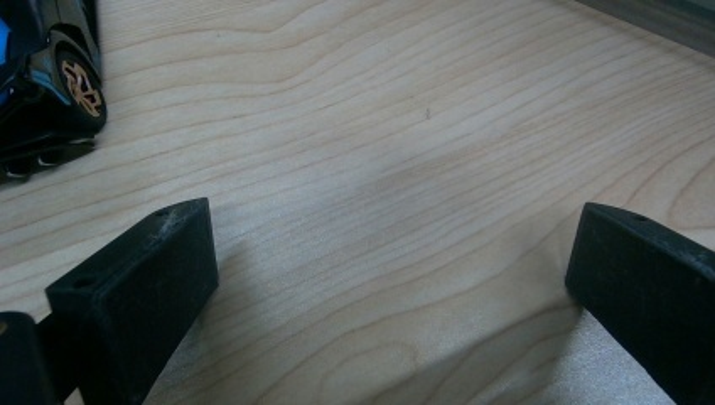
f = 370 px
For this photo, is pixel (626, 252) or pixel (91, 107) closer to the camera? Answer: pixel (626, 252)
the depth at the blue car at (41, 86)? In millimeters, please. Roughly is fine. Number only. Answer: 91
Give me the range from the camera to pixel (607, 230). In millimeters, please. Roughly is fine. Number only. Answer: 74
